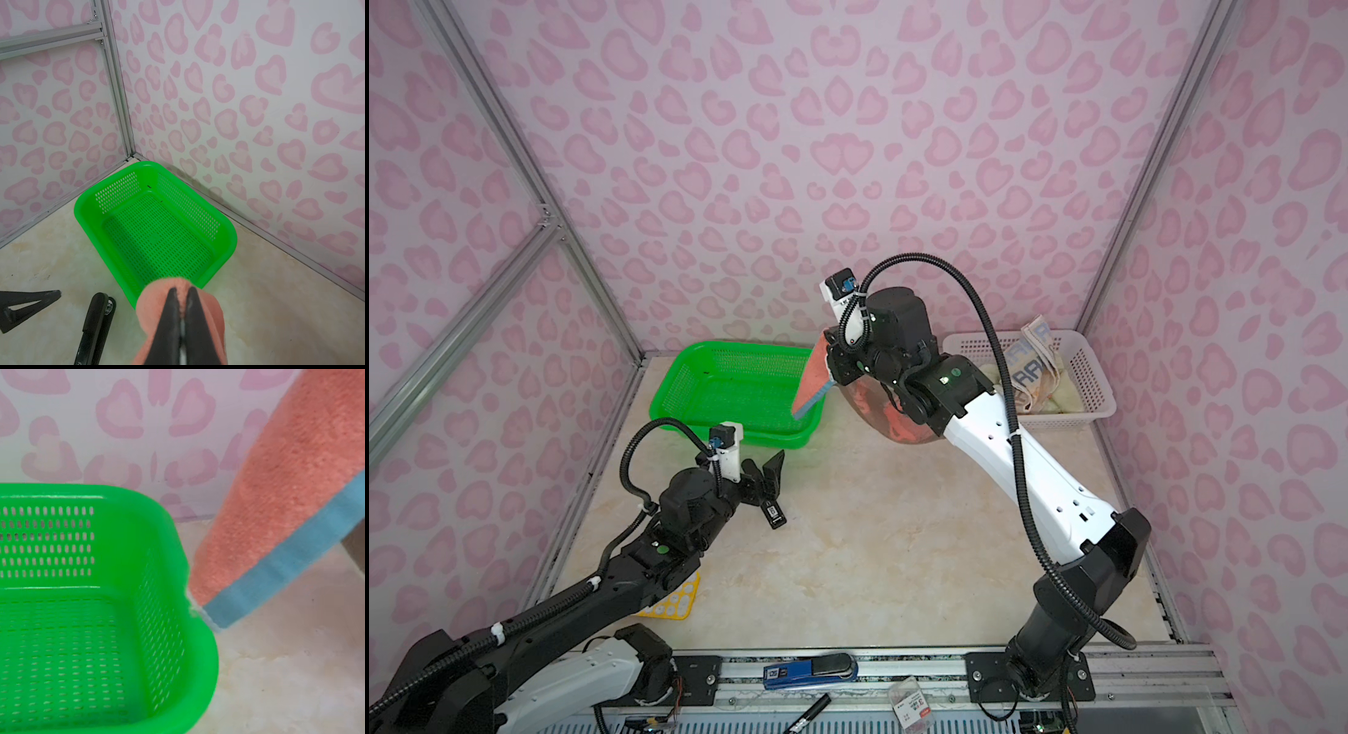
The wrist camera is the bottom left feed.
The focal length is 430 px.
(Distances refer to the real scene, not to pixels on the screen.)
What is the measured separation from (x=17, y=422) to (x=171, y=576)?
0.276m

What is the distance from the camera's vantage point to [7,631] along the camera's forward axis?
37.1cm

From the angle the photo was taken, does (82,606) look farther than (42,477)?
No

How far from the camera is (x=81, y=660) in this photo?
35.6 cm

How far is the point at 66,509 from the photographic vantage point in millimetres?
399

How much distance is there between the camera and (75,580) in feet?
1.394

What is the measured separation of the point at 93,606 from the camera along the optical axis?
16.30 inches

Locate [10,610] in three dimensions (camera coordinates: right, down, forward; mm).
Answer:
(-166, 53, 393)

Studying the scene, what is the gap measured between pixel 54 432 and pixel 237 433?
0.233 meters

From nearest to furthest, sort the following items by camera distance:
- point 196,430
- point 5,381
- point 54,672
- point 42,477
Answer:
point 54,672 < point 5,381 < point 42,477 < point 196,430

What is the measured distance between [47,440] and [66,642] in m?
0.236

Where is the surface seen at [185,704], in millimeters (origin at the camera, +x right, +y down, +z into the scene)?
(1, 80, 230)

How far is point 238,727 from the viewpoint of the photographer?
0.333m

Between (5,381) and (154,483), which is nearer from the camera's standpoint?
(5,381)

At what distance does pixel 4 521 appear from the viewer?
0.389m

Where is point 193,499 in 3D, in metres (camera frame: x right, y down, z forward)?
(0.012, -0.065, 0.605)

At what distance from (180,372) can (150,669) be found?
1.085 ft

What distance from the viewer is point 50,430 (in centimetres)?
48.9

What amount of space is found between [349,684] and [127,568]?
226 mm

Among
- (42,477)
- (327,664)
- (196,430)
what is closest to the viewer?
(327,664)

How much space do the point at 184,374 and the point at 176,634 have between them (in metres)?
0.327

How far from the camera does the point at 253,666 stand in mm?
385

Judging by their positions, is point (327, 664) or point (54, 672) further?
point (327, 664)
